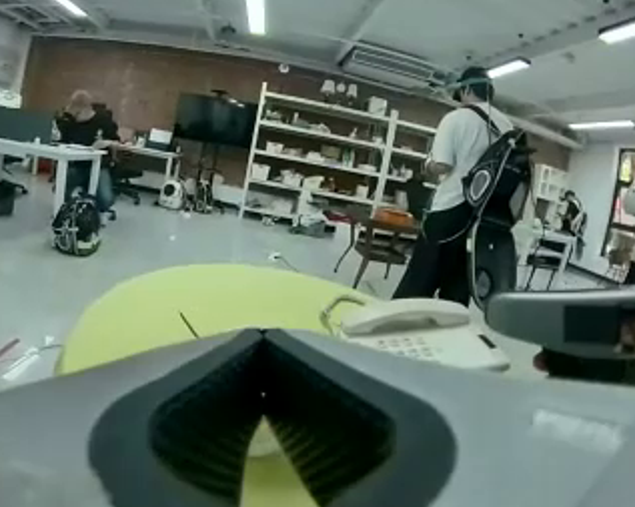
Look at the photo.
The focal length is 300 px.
[request] Verify: the table seen at x=175, y=303 has smaller depth from the camera than pixel x=341, y=81. Answer yes or no.
[reply] yes
[request] I'd like the distance from the camera to pixel x=333, y=173. Use meters.
[reply] around 4.19 m
[request] Determine the distance from pixel x=127, y=133 to pixel x=417, y=153. Use meters.
[reply] around 4.34 m
[request] Less than 9 m between the lens and pixel x=339, y=129? Answer yes or no.
[reply] yes
